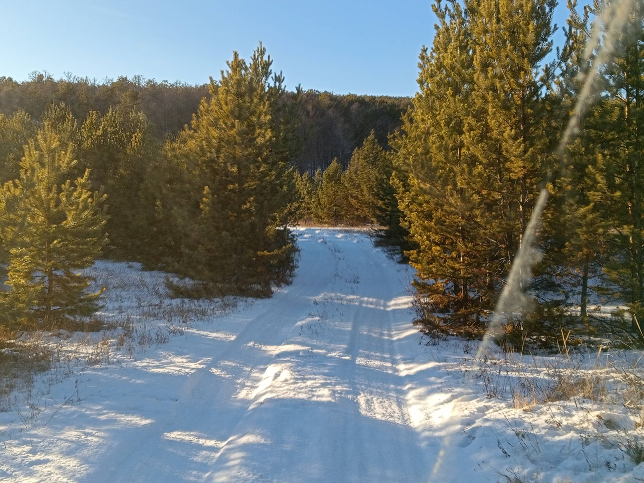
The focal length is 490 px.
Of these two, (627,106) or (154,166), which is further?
(154,166)

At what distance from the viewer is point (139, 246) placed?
24.4m

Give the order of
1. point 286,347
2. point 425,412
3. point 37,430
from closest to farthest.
point 37,430 < point 425,412 < point 286,347

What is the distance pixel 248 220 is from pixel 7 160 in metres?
9.66

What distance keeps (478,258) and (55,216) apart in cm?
1096

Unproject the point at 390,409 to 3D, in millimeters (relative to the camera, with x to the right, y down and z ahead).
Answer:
(968, 2418, 7120)

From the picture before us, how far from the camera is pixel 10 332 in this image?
34.1 ft

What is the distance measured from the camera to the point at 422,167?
41.8ft

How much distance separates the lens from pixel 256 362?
944cm

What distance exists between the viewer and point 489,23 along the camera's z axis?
36.7ft

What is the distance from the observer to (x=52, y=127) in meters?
18.4

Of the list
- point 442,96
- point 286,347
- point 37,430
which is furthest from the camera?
point 442,96

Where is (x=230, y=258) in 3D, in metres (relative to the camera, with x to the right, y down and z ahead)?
(-3.56, 0.67, 18.63)

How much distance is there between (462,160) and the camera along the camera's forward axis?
1193 centimetres

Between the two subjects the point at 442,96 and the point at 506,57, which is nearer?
the point at 506,57

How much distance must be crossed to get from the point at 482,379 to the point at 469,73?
25.7 feet

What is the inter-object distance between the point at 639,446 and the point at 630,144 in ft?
28.6

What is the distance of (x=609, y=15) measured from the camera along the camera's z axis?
11600mm

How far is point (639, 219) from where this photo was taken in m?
11.5

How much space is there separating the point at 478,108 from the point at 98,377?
985 centimetres

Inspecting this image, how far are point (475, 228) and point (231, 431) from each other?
25.5 feet

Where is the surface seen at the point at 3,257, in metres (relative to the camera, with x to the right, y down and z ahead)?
(-6.35, 0.33, 9.28)
